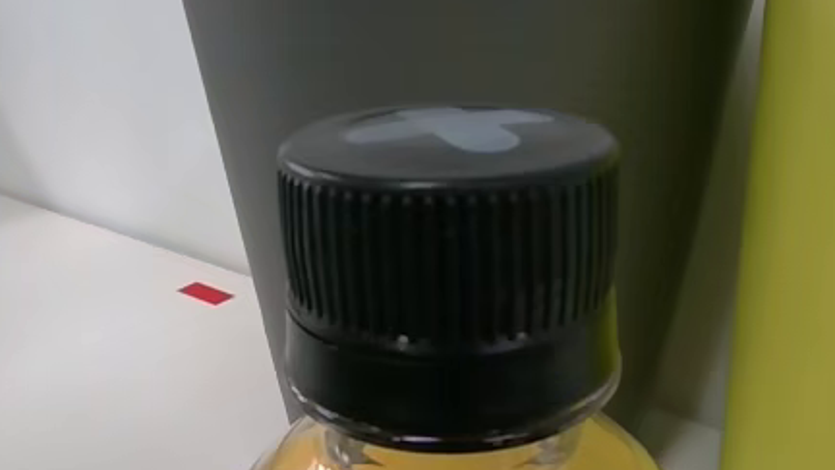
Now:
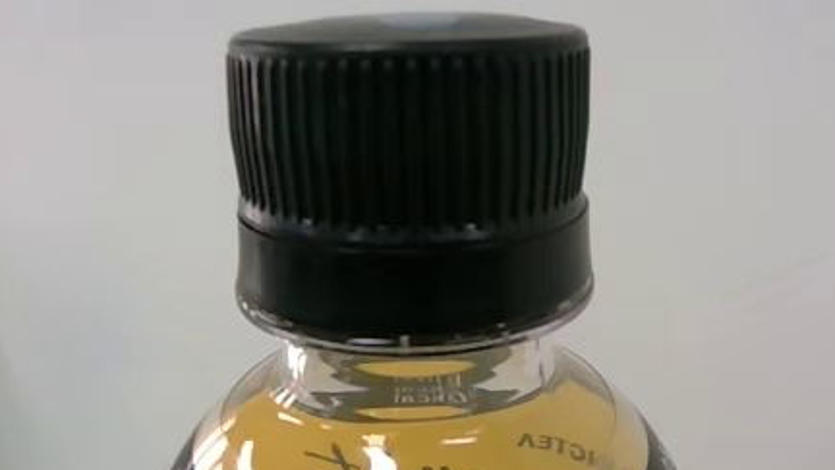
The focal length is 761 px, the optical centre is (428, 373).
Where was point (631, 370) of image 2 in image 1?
out of view
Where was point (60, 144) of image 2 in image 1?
out of view
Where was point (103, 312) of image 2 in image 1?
out of view
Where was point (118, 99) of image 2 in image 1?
out of view
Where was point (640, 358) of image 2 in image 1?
out of view
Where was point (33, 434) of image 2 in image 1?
out of view
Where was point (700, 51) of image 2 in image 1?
out of view
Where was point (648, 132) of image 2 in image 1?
out of view
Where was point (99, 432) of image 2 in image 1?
out of view
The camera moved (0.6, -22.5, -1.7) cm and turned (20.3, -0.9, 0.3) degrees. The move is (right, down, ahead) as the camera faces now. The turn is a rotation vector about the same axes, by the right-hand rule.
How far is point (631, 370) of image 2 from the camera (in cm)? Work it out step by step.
In image 1: out of view, so can't triangulate
Depth by eye ~ 33.8 cm
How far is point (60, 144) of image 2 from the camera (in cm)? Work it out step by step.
In image 1: out of view, so can't triangulate
Depth by eye ~ 56.3 cm
